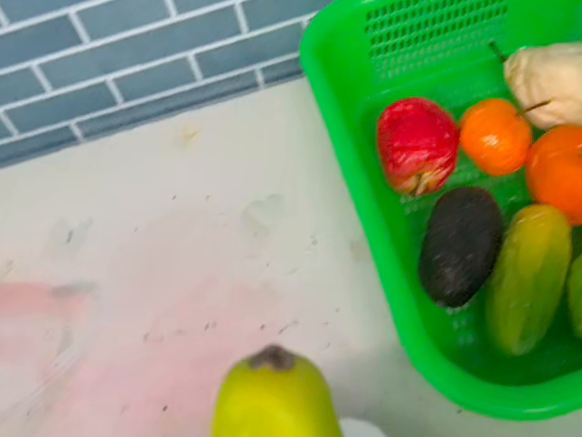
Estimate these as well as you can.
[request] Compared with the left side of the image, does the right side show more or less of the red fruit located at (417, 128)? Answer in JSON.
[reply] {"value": "more"}
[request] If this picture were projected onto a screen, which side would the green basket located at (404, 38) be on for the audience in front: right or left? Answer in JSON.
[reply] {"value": "right"}
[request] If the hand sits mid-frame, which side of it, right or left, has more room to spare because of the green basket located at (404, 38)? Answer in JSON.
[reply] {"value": "left"}
